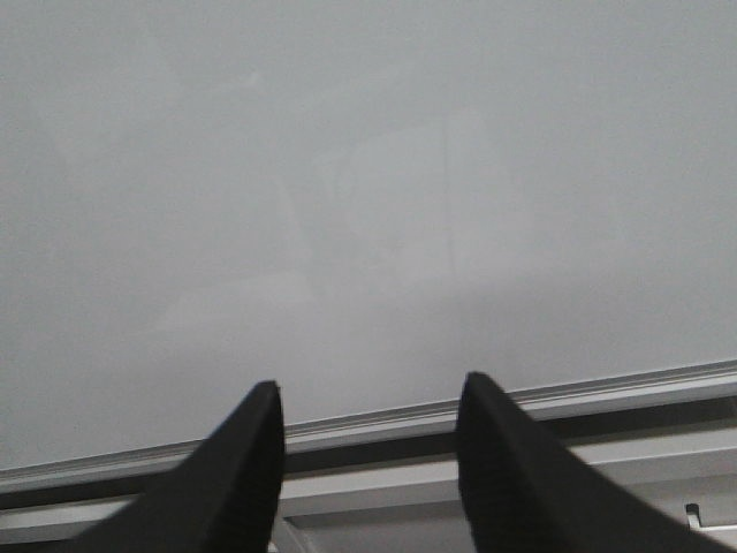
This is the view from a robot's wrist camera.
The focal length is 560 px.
How far forward must the end effector still travel before its fingertips come level with the board at pixel column 369, row 173 in cm? Answer in a sentence.
=> It's 16.6 centimetres.
Determine the lateral and vertical displacement of the end effector required to align it with the board at pixel column 369, row 173 in the gripper's own frame. In cm, please. Tell me briefly.
=> Approximately 0.0 centimetres left and 1.8 centimetres up.
